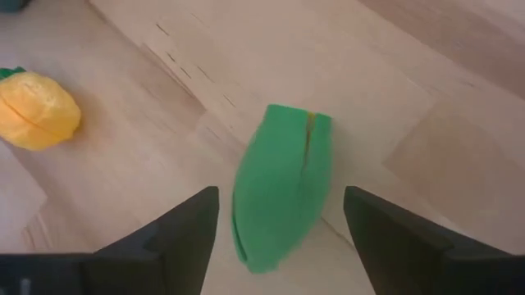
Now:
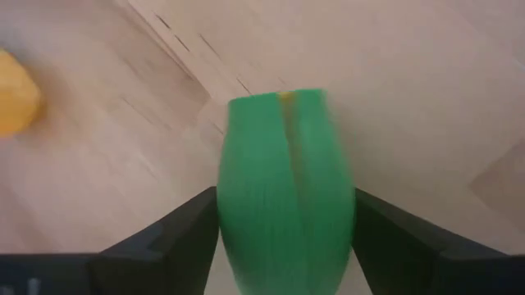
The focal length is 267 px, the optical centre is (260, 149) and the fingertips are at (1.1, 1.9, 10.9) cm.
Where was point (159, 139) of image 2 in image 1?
[171, 143]
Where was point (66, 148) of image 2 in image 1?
[102, 153]
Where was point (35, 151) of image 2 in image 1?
[77, 156]
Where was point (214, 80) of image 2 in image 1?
[208, 98]
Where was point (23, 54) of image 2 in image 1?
[65, 82]
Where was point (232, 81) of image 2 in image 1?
[222, 98]
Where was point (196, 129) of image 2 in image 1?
[196, 133]
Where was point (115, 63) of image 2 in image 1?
[135, 87]
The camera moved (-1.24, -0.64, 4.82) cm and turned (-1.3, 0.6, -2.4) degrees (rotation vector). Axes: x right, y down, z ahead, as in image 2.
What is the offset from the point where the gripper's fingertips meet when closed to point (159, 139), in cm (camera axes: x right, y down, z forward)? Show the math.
Match in image 1: (171, 143)
Lens distortion: small
Corrected for the turn = (171, 143) rotated by (1.3, -0.6, 2.4) degrees = (168, 133)
Parallax in x = 168 - 159 = 9 px, too small to triangulate
Depth by eye ≈ 13.7 cm
Right of the camera = (x - centre x) * depth / focal length = (159 - 260) * 13.7 / 267 = -5.2 cm
Down from the camera = (y - centre y) * depth / focal length = (139 - 149) * 13.7 / 267 = -0.5 cm
Offset = (right, down, depth) - fingertips = (-5.2, -0.5, 13.7) - (1.1, 1.9, 10.9) = (-6.3, -2.4, 2.8) cm
Between the fingers? no
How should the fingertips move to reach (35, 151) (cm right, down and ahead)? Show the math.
Match in image 1: (77, 156)
Lens distortion: small
Corrected for the turn = (77, 156) rotated by (1.3, -0.6, 2.4) degrees = (73, 142)
Parallax in x = 73 - 35 = 38 px
Pixels from centre = 73 - 260 = -187 px
Depth = (focal length * move right - pixels from centre * move ahead) / parallax = (267 * (-1.24) - (-187) * 4.82) / 38 = (-331.08 - (-901.34)) / 38 = 570.26 / 38 = 15.0 cm
Right of the camera ≈ -12.8 cm
Down from the camera ≈ 0.1 cm
Offset = (right, down, depth) - fingertips = (-12.8, 0.1, 15.0) - (1.1, 1.9, 10.9) = (-13.9, -1.8, 4.1) cm
Between the fingers? no
